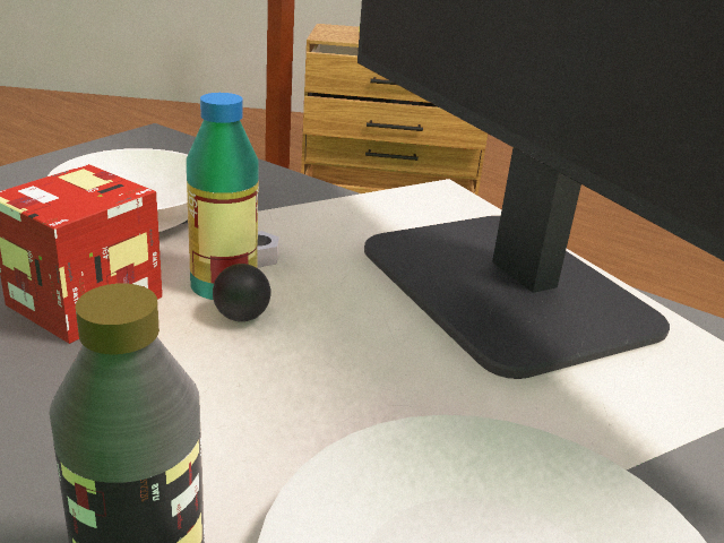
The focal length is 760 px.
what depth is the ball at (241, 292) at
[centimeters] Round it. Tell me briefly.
Its depth is about 53 cm.
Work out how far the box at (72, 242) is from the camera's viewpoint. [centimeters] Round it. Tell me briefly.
49 cm from the camera.
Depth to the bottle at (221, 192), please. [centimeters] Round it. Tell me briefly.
It's roughly 54 cm from the lens.
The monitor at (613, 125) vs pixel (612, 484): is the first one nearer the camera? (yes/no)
no
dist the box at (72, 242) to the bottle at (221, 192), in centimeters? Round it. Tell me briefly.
About 11 cm.
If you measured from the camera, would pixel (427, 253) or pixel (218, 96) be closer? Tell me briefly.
Pixel (218, 96) is nearer the lens.
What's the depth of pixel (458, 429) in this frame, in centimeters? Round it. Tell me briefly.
It's about 44 cm away.
